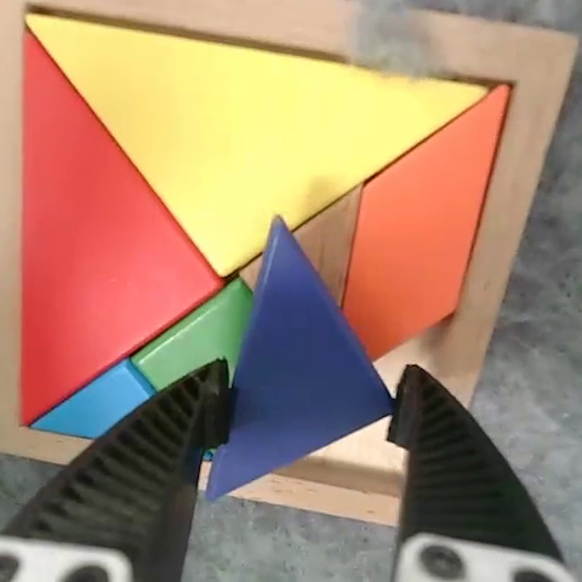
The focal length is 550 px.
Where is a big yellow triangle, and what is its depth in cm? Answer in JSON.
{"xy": [233, 146], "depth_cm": 11.6}
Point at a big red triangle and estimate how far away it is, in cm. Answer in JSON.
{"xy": [92, 268], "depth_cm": 12.7}
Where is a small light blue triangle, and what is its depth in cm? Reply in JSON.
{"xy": [92, 406], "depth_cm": 13.8}
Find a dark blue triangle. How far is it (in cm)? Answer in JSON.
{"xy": [292, 352], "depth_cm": 11.0}
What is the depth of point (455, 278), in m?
0.119
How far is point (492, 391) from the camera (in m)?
0.137
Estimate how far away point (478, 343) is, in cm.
12.4
